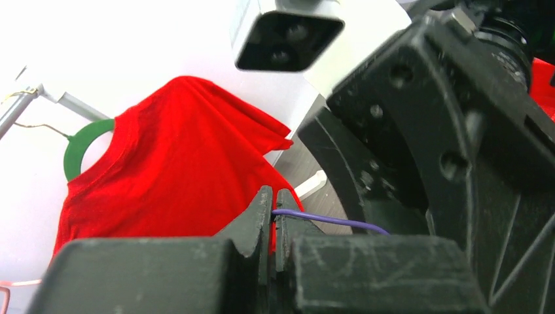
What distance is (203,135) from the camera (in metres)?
0.54

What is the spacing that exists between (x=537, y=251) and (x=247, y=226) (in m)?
0.10

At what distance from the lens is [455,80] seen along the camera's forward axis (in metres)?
0.09

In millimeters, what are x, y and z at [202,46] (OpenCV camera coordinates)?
(-169, -254, 637)

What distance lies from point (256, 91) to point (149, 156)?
0.37m

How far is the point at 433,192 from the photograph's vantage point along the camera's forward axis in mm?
93

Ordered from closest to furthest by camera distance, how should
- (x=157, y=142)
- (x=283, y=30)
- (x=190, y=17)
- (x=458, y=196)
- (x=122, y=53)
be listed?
(x=458, y=196), (x=283, y=30), (x=157, y=142), (x=122, y=53), (x=190, y=17)

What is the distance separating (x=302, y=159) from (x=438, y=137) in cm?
67.8

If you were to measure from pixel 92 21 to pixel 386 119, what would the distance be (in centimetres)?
58.6

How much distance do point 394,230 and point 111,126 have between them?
1.461 feet

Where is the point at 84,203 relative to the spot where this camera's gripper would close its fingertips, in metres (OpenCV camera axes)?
(-0.274, 0.046, 0.251)

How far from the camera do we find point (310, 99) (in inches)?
34.89

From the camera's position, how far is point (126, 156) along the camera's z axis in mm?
438

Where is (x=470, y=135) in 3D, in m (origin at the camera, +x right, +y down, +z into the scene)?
(0.060, -0.007, 0.087)

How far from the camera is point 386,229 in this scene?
0.398 ft

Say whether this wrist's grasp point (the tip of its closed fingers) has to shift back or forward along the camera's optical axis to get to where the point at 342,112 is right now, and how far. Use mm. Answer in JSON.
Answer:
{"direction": "back", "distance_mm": 23}

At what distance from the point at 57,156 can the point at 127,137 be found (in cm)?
12.4

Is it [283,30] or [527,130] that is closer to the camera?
[527,130]

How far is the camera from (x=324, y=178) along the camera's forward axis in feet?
2.17

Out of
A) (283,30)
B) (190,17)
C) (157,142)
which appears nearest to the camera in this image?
(283,30)

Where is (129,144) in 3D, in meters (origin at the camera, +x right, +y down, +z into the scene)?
(-0.231, -0.022, 0.440)

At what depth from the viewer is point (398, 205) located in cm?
12.8

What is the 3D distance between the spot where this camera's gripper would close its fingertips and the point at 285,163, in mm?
644

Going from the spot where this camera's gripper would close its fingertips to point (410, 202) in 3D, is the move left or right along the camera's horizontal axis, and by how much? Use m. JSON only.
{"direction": "right", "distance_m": 0.064}

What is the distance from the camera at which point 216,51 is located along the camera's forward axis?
660mm

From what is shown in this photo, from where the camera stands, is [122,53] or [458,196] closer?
[458,196]

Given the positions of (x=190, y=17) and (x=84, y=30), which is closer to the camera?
(x=84, y=30)
